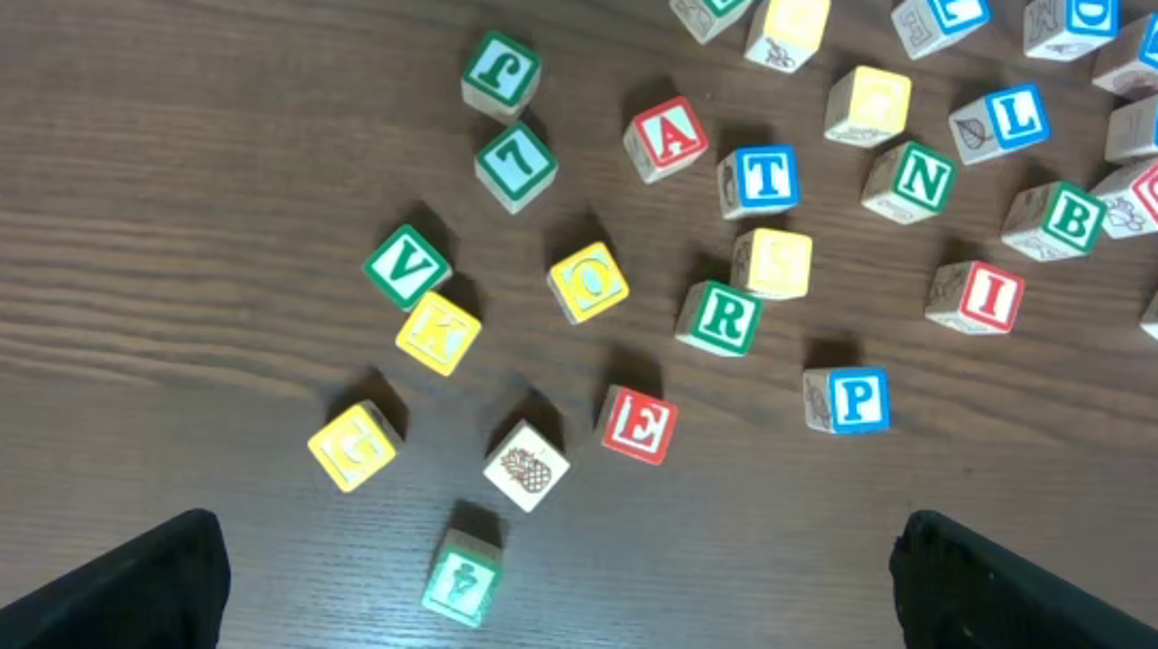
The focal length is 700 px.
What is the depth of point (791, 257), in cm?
34.2
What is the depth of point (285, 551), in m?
0.341
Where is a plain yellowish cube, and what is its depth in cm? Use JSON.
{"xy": [436, 336], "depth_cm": 32.4}
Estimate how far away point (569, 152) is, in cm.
36.6
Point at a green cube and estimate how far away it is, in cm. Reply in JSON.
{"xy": [723, 312], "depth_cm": 33.7}
